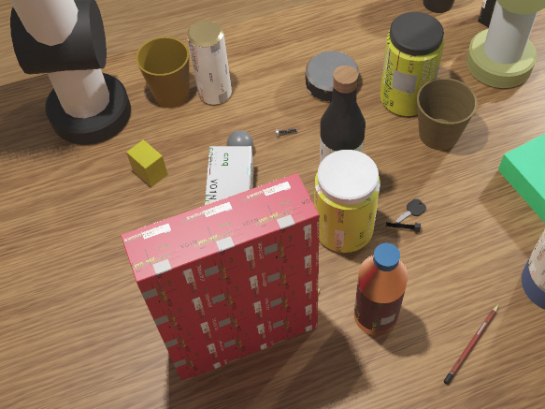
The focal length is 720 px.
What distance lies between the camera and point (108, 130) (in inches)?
43.89

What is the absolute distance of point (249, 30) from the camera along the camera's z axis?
1.25 metres

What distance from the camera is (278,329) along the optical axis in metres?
0.90

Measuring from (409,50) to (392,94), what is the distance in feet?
0.33

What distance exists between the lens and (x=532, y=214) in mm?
1024

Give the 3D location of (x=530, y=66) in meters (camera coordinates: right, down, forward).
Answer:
(0.412, -0.220, 1.134)

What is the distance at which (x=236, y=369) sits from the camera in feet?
3.02

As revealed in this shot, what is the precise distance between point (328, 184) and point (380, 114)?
280 millimetres

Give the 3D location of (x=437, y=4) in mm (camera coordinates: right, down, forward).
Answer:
(285, -344, 1234)

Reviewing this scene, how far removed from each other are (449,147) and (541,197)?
16.4 cm

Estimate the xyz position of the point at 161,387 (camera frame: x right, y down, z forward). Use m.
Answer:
(-0.139, 0.229, 0.914)

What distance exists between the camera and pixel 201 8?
7.763 ft

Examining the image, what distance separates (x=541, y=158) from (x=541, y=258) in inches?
8.00

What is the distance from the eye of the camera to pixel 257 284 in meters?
0.78

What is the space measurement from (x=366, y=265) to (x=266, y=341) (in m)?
0.17

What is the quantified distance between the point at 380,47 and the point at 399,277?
1.702 ft

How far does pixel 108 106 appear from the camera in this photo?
1.12 metres

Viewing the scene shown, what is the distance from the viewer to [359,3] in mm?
1274
